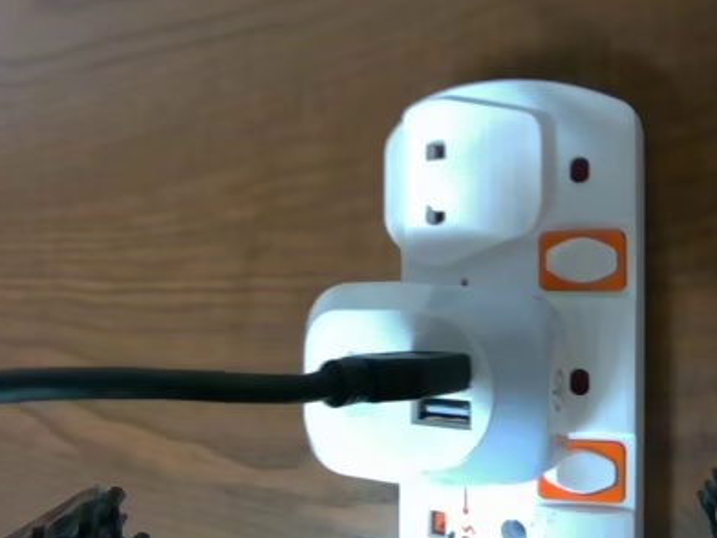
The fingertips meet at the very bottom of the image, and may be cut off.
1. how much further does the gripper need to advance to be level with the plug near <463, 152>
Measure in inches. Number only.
3.9
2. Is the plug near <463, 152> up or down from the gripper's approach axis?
up
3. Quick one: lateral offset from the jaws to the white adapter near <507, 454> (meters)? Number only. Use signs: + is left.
-0.025
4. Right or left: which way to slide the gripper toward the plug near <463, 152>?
right
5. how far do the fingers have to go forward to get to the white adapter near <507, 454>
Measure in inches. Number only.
1.4
